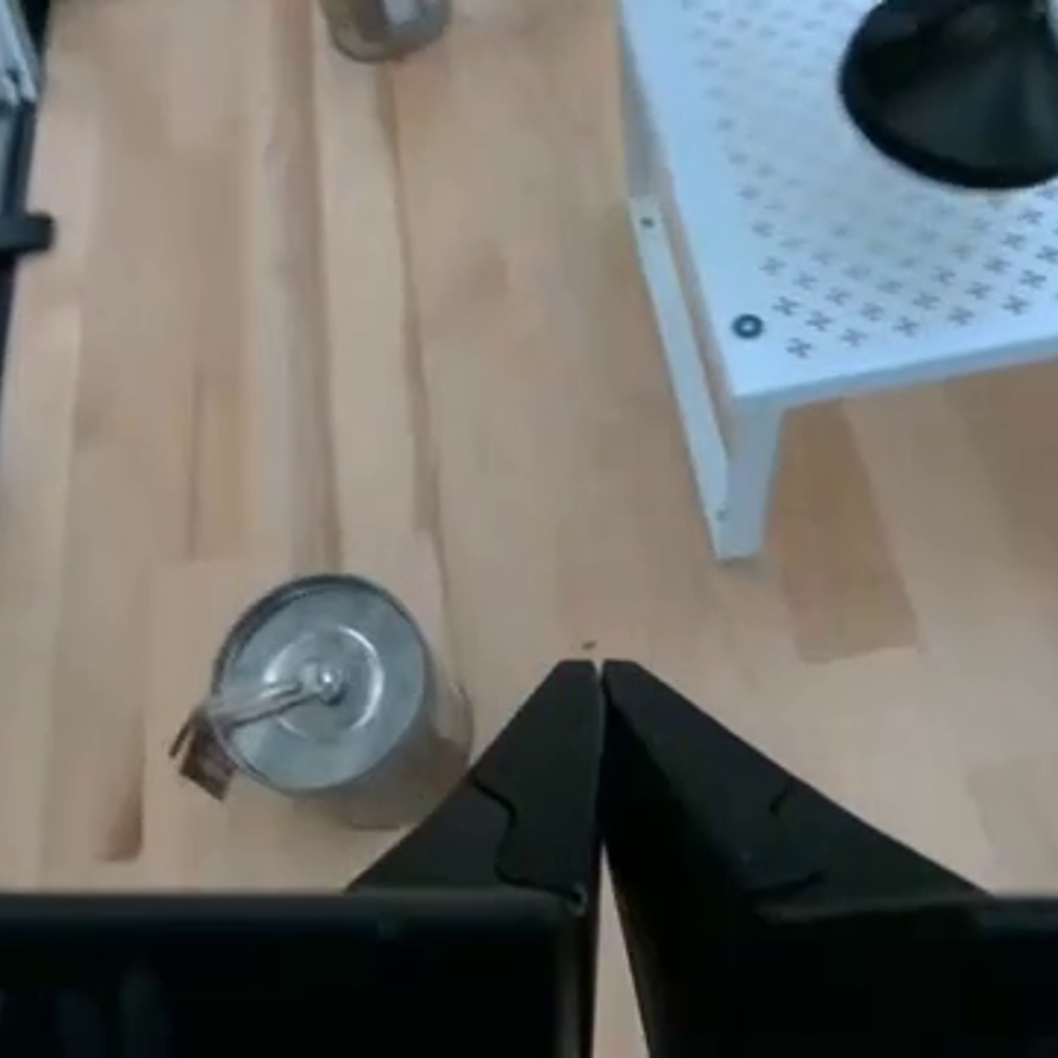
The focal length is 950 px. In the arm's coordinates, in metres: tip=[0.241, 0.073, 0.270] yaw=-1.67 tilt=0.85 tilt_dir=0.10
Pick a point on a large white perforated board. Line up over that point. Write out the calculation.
Large white perforated board: pixel (909, 277)
Spot straight below the gripper: (691, 911)
Error right in the image ≈ 0.086 m
Error up in the image ≈ 0.166 m
Image right, in the arm's axes = (cos(yaw), sin(yaw)) = (cos(-1.67), sin(-1.67)) = (-0.099, -0.995)
Image up, in the arm's axes = (-sin(yaw), cos(yaw)) = (0.995, -0.099)
Move = error right * image right + error up * image up = 0.086 * (-0.099, -0.995) + 0.166 * (0.995, -0.099) = (0.157, -0.102) m
Goal = tip + move = (0.241, 0.073) + (0.157, -0.102) = (0.398, -0.029) m
Length of the move = sqrt(0.157^2 + (-0.102)^2) = 0.187 m
Lined up already (within 0.02 m)? 0.187 >= 0.02, so no
